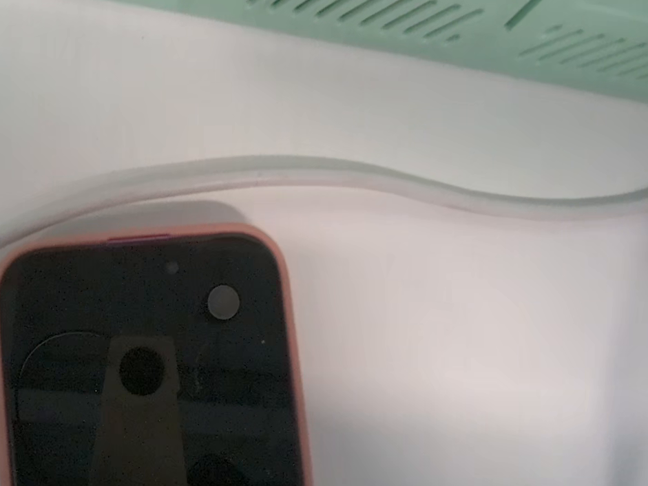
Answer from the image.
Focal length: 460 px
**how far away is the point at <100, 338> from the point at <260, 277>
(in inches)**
Straight line: 1.6 inches.

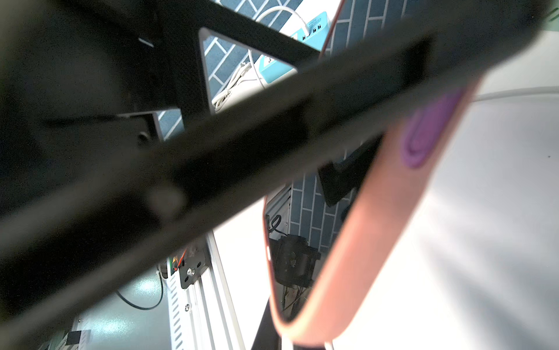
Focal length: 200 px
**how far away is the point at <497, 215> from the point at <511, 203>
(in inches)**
Straight line: 0.5 inches.

